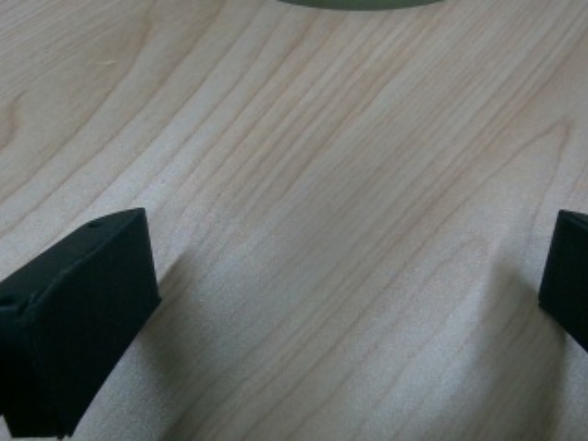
1. How far off is point (212, 19) from whoever took this picture?
13.6 cm
2. What is the distance between the camera and point (520, 272)?
9.5 cm
3. depth from camera for point (407, 254)
9.8 cm
4. If you measured straight from point (407, 254) to point (530, 166) with a ruler, what would you get?
4.5 cm
